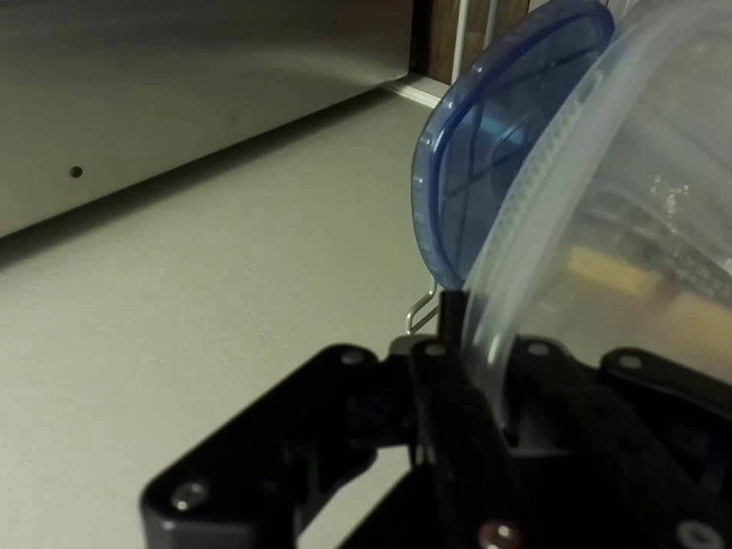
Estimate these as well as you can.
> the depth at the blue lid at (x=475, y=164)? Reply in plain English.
It's 332 mm away.
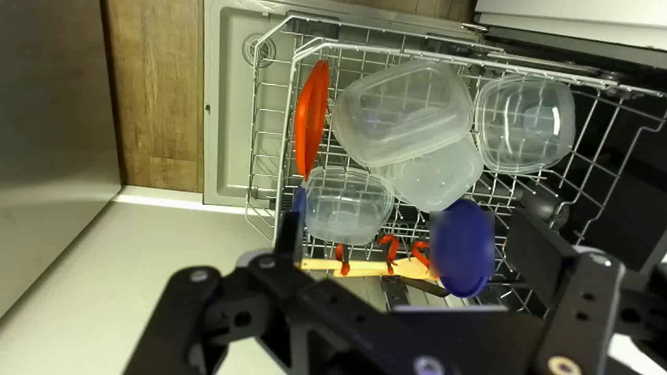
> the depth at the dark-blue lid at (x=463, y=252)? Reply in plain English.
It's 713 mm away.
